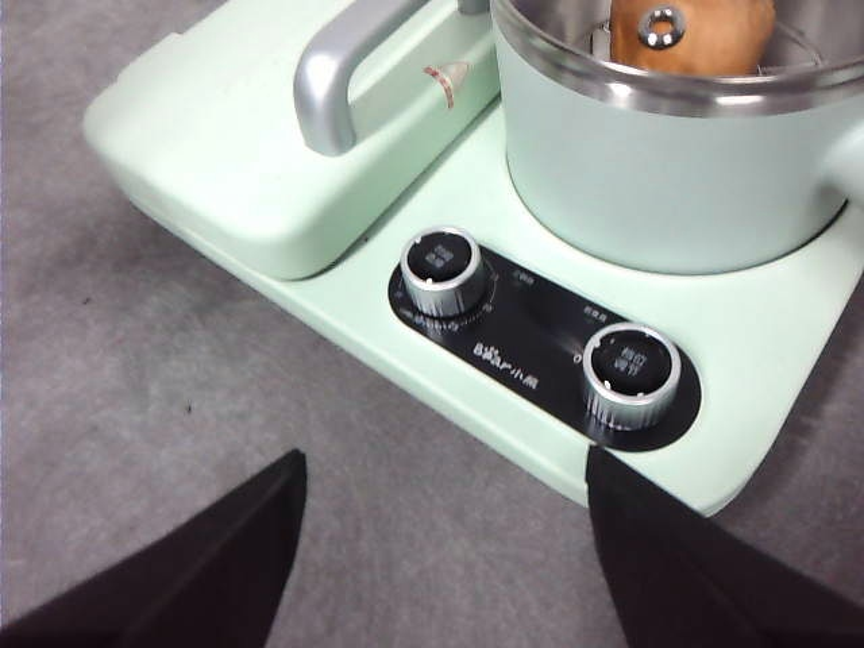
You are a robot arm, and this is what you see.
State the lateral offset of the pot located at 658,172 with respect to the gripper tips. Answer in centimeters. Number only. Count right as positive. +7.1
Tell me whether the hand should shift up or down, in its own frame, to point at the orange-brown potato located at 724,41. up
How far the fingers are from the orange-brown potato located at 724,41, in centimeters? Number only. 18.2
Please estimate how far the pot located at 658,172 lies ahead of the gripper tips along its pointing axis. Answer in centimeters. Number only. 10.5
